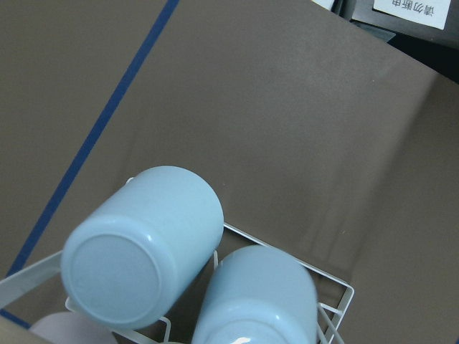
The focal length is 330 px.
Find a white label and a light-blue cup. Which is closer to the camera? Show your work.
White label: pixel (427, 12), depth ≈ 35.3 cm
Light-blue cup: pixel (134, 254), depth ≈ 14.9 cm
Comparison: 14.9 < 35.3
Closer: light-blue cup
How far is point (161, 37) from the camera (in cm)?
31.4
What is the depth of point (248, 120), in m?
0.31
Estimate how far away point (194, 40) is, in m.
0.31
